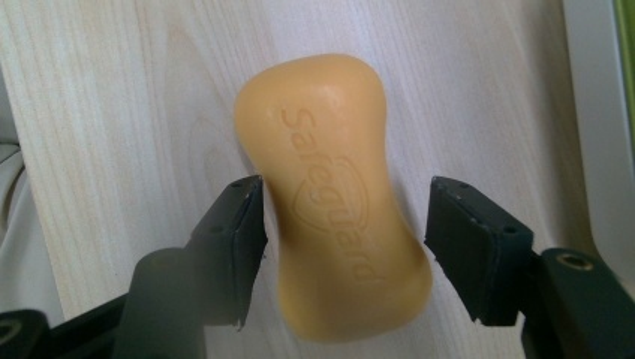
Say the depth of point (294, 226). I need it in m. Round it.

0.09m

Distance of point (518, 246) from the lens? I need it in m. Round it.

0.07m

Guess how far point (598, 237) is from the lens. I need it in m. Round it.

0.11m

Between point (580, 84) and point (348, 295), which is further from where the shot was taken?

point (580, 84)

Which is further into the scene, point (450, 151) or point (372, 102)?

point (450, 151)

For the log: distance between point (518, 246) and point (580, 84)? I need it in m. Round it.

0.08m

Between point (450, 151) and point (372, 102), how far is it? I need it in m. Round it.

0.06m

